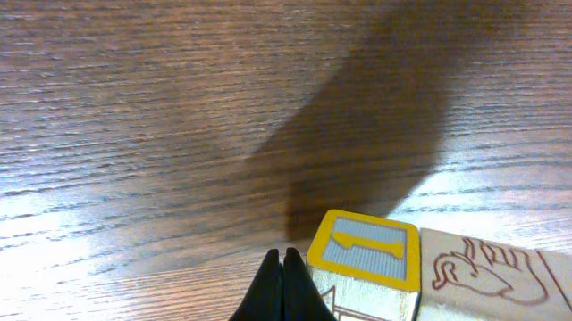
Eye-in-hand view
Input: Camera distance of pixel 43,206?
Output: 8.2 centimetres.
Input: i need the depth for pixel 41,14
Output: 6.6 centimetres.
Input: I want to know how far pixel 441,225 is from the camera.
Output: 11.9 centimetres.
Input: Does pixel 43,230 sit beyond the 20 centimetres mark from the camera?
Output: Nope.
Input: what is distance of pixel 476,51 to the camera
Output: 9.3 centimetres.
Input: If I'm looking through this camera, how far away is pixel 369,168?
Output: 10.1 centimetres.
